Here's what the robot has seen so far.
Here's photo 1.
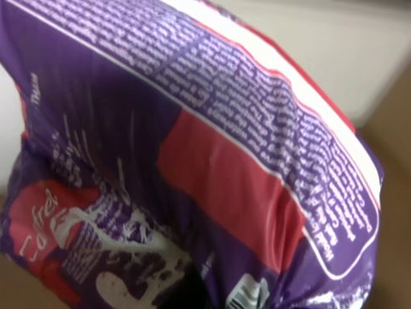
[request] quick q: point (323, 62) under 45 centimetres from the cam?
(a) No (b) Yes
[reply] (a) No
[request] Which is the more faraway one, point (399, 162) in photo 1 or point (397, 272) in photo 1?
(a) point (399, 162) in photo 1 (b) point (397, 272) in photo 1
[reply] (a) point (399, 162) in photo 1
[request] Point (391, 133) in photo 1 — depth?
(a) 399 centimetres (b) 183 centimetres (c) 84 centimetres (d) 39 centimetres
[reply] (c) 84 centimetres
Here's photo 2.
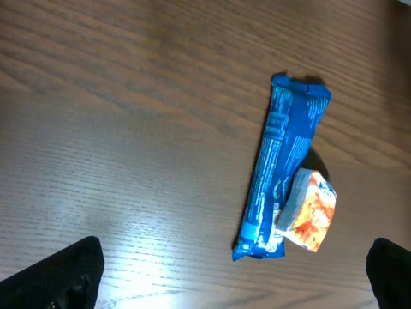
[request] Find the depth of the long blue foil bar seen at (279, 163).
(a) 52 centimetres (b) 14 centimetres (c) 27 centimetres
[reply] (c) 27 centimetres
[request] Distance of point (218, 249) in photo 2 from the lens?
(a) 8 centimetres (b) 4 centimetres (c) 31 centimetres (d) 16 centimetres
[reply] (c) 31 centimetres
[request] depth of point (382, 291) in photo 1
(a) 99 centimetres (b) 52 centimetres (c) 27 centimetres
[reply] (b) 52 centimetres
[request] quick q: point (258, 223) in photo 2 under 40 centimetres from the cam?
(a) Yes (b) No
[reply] (a) Yes
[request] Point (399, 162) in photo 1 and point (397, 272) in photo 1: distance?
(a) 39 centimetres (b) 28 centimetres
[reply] (a) 39 centimetres
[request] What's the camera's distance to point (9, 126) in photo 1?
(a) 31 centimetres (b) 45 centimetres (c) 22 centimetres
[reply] (b) 45 centimetres
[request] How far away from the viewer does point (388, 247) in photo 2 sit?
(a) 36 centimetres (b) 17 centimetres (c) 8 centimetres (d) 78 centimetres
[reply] (c) 8 centimetres
